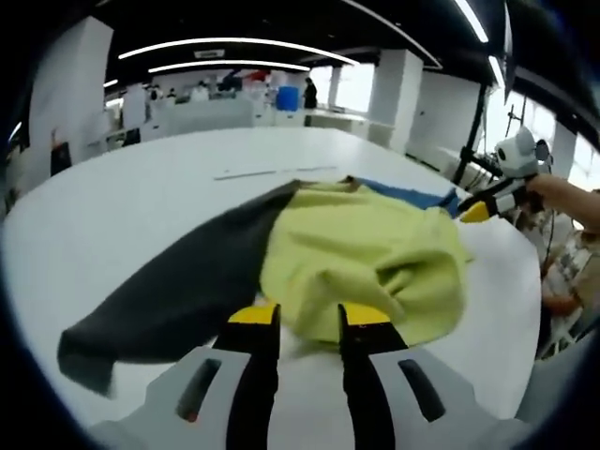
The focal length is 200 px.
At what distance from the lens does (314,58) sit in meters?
4.93

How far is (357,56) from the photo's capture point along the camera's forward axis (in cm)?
412.8

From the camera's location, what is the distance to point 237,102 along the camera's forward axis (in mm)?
848

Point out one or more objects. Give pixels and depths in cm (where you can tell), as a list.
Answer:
- white table (131, 197)
- blue bin (287, 97): 221.2 cm
- dark grey sleeve (159, 300): 12.9 cm

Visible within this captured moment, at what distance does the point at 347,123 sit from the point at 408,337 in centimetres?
313.1

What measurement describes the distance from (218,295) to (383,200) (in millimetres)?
303

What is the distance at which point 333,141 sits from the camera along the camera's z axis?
765 mm

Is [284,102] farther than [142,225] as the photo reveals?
Yes

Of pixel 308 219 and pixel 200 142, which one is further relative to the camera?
pixel 200 142

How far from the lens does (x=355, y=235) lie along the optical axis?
0.804ft

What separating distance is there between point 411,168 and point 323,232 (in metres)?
0.54

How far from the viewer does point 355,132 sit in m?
2.84

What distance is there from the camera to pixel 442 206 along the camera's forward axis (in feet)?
1.24

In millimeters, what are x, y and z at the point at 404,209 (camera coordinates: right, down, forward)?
(170, -19, 324)

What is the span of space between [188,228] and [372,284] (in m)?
0.22

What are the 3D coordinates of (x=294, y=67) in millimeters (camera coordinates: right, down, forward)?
(-441, -5049, 5133)

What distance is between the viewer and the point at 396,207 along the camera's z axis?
12.86 inches

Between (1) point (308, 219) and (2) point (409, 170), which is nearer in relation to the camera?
(1) point (308, 219)
